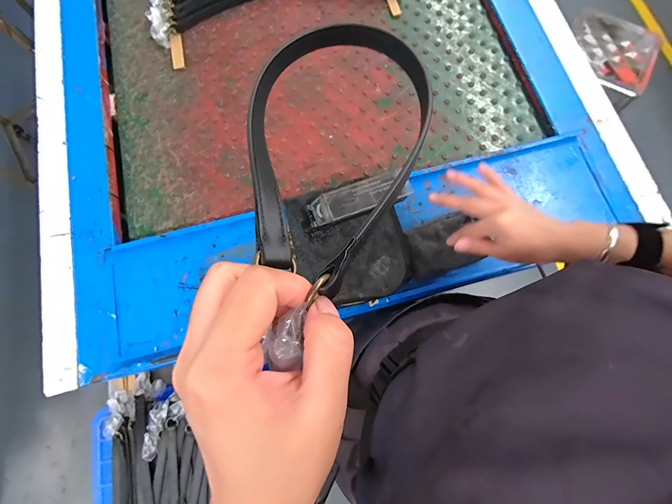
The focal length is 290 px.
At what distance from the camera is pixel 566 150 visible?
52.5 centimetres

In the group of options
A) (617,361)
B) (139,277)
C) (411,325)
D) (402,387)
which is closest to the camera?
(617,361)

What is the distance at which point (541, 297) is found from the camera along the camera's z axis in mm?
234

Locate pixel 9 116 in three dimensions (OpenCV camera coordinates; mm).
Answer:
(-1660, -689, 1493)

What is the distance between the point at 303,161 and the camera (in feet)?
1.796

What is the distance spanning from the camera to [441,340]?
0.260 meters

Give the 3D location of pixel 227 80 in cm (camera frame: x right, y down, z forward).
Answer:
(-21.6, -34.0, 58.4)

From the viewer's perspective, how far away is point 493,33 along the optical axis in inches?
24.20

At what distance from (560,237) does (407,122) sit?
0.355 m

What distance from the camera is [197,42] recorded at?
0.618 meters

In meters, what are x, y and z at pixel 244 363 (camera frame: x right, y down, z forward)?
(-0.033, 0.041, 0.106)

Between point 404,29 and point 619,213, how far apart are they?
1.735 feet

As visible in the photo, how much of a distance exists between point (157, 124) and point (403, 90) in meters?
0.492

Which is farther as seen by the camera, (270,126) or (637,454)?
(270,126)

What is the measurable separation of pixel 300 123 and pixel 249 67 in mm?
171

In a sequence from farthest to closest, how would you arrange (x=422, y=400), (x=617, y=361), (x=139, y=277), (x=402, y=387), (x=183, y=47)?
(x=183, y=47) > (x=139, y=277) > (x=402, y=387) > (x=422, y=400) > (x=617, y=361)

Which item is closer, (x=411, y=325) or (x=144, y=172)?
(x=411, y=325)

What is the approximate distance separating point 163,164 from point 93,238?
17.4 centimetres

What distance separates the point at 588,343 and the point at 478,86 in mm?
560

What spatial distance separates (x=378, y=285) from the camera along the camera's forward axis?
1.324 feet

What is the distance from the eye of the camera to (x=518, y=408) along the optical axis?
0.177 meters

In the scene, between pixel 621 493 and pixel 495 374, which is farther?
pixel 495 374

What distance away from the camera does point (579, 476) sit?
0.458 ft
